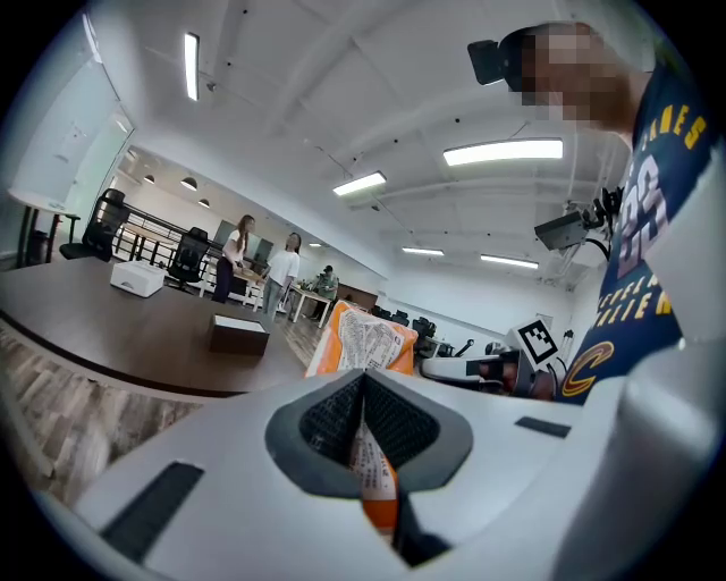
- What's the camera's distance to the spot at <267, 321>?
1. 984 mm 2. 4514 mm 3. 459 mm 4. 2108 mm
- 1. 984 mm
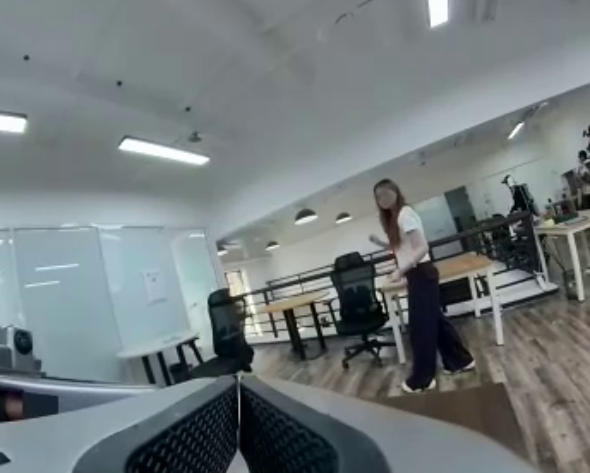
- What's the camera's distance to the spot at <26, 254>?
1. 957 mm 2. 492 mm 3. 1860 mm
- 3. 1860 mm
